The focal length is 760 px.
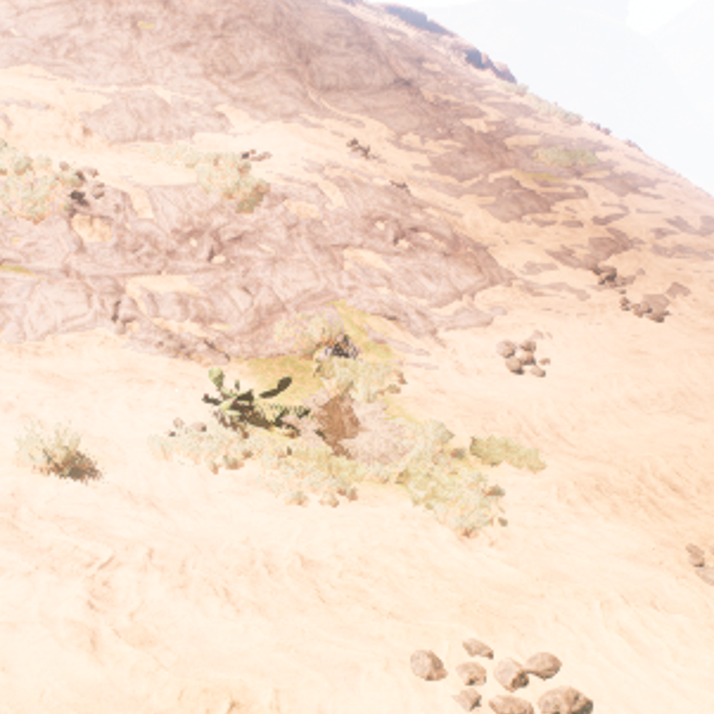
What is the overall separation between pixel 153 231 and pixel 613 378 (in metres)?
5.92

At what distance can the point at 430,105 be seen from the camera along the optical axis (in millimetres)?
16648

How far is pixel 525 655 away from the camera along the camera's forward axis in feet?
13.9

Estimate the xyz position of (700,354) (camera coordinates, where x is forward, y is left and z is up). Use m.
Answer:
(10.67, -4.42, -0.04)

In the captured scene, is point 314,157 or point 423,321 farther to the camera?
point 314,157

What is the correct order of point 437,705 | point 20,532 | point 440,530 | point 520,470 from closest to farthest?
point 437,705 < point 20,532 < point 440,530 < point 520,470

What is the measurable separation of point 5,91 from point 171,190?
3582 mm

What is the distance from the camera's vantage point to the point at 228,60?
47.8ft

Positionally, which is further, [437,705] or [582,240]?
[582,240]

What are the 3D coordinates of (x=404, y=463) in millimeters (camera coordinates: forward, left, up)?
(6531, -379, -934)

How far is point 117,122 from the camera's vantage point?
12.2 meters

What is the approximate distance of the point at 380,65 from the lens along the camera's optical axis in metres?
17.2

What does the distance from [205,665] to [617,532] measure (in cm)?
400

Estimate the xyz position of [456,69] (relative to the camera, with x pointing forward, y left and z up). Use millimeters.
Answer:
(18710, -2150, 6494)

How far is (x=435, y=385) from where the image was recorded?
351 inches

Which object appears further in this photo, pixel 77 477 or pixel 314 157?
pixel 314 157

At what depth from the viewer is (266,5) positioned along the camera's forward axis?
15973 millimetres

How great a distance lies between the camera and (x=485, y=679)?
3872 millimetres

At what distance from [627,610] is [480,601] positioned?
0.99 meters

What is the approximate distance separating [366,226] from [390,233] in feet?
1.24

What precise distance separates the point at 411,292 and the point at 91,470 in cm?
607

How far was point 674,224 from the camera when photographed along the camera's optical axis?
14633mm

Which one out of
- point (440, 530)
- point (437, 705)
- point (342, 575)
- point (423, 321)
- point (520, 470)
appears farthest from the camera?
point (423, 321)
